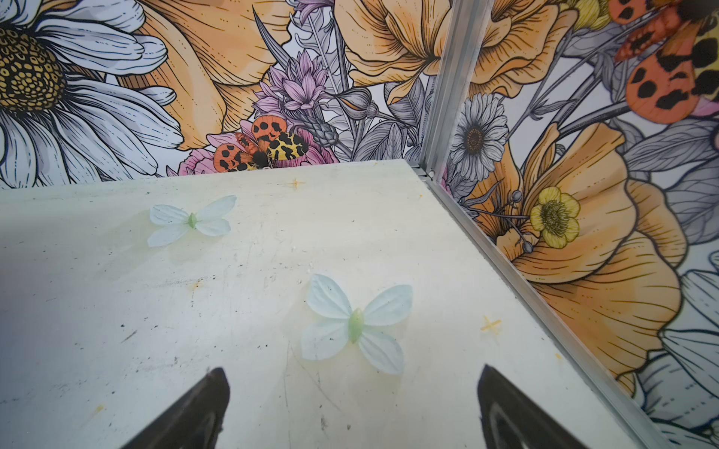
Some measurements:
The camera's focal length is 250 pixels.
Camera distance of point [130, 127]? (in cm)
About 35.6 cm.

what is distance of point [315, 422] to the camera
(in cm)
Looks like 17.4 cm.

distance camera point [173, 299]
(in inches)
The depth is 9.4 in.

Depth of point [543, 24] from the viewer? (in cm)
It's about 27.7 cm away.

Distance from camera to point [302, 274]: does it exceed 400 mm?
No.

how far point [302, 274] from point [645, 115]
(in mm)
Just about 329 mm.

